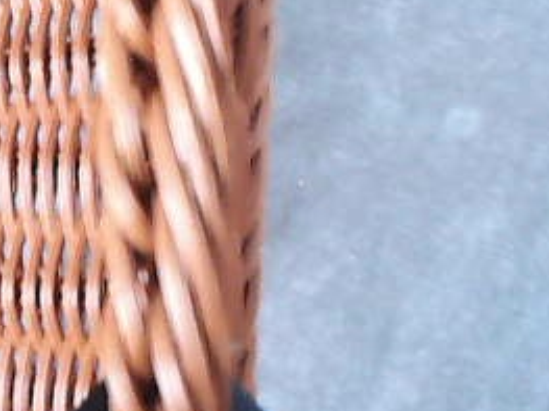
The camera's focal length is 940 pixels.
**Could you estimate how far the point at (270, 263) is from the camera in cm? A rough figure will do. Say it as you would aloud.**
Thirty centimetres

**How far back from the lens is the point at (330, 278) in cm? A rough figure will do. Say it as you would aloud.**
Thirty centimetres

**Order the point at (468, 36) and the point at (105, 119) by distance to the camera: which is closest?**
The point at (105, 119)

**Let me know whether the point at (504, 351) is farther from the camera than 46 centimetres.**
No

